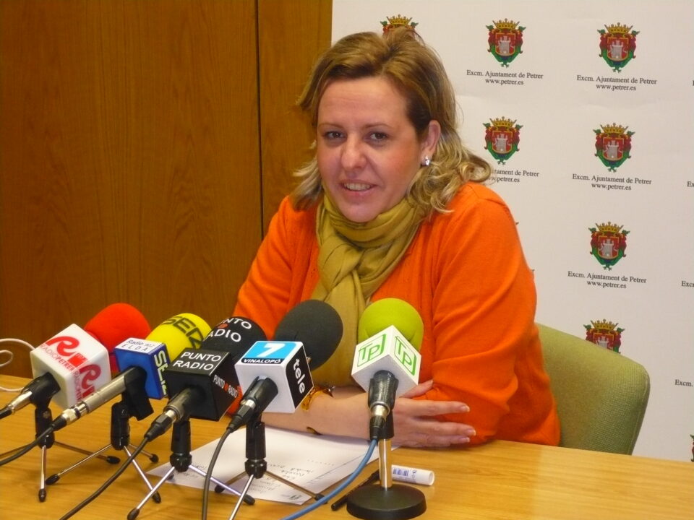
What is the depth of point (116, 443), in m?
2.260
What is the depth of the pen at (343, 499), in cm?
229.3
